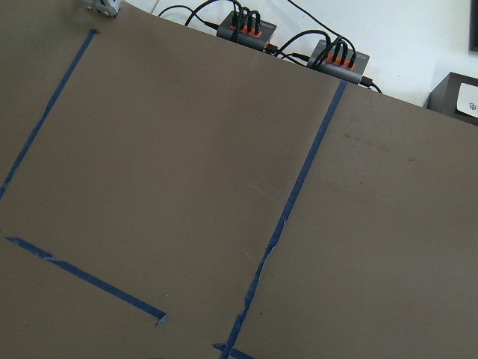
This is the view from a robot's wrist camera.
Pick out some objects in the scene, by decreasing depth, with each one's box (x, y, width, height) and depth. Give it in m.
black cable: [239, 7, 13, 25]; 0.608 m
black box: [217, 11, 59, 40]; 0.607 m
black box: [307, 40, 63, 45]; 0.579 m
black cable: [332, 40, 16, 26]; 0.564 m
black box: [427, 73, 51, 53]; 0.520 m

